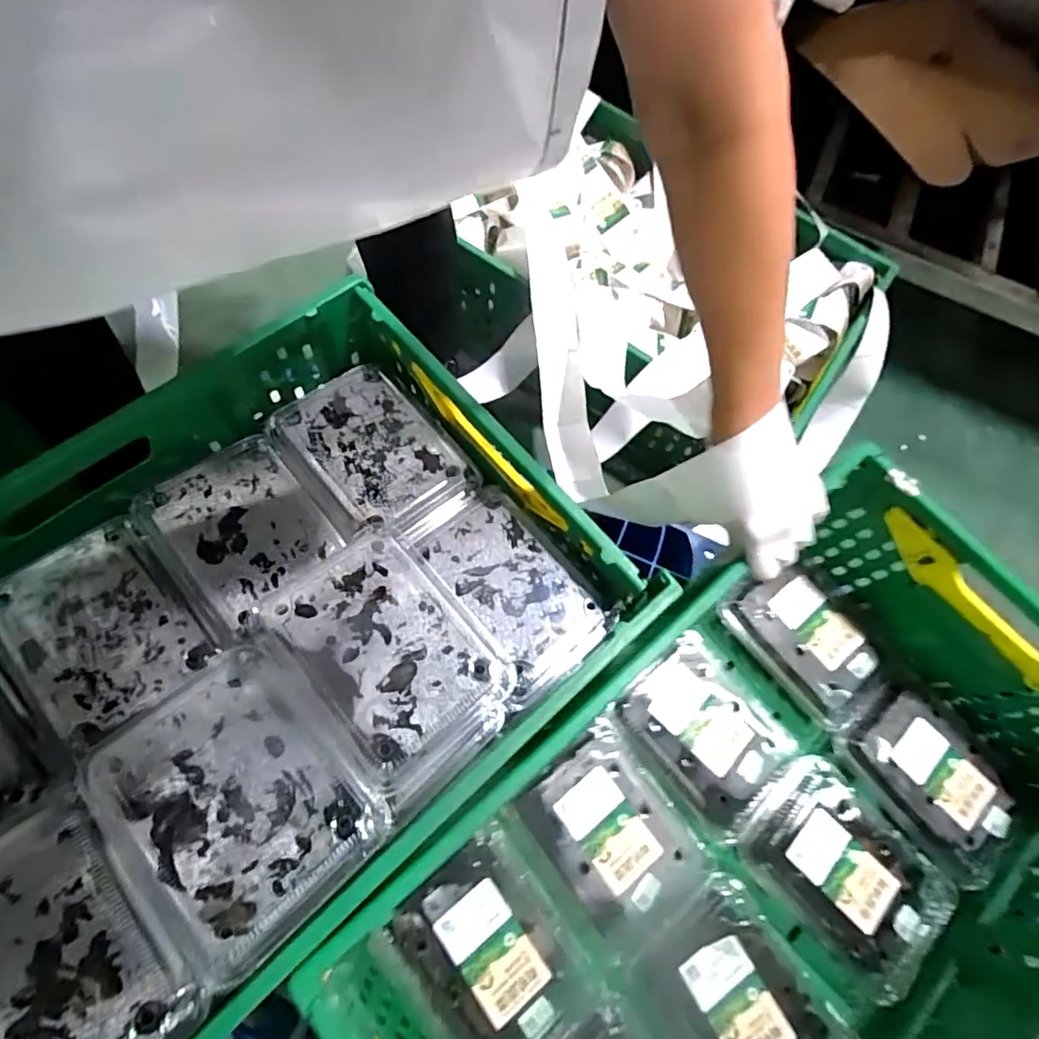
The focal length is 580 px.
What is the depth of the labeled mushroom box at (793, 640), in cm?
60.8
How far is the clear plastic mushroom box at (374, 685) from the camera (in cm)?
42.7
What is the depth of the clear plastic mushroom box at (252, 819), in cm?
38.0
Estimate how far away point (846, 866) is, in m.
0.516
